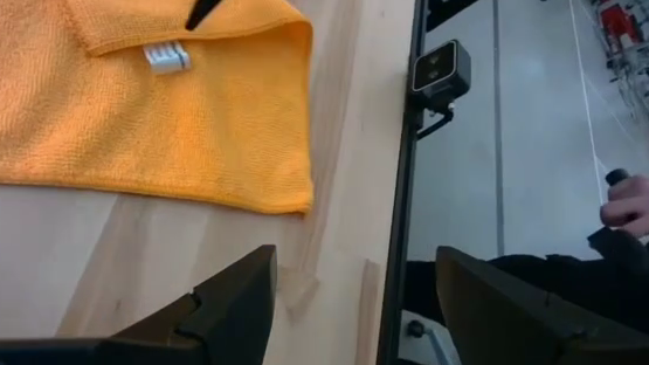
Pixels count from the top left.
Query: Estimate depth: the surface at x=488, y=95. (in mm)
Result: about 2219 millimetres
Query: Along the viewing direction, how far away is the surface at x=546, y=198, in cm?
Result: about 239.0 centimetres
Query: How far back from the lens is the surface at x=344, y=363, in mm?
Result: about 238 millimetres
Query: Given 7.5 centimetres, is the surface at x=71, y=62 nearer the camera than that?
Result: nope
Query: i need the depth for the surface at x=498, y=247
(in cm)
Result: about 187.8 centimetres
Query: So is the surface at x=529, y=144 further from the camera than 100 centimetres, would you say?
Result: yep
